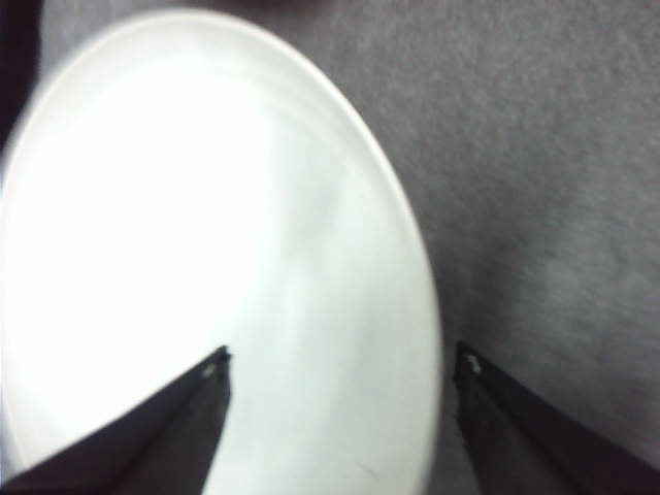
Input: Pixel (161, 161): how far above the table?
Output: 0 mm
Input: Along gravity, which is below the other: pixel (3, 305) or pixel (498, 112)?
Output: Pixel (498, 112)
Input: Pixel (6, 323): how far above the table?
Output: 21 mm
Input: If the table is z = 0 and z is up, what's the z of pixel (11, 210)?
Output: 21 mm
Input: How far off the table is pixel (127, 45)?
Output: 19 mm
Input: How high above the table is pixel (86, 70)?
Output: 20 mm
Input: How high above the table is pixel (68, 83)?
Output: 22 mm
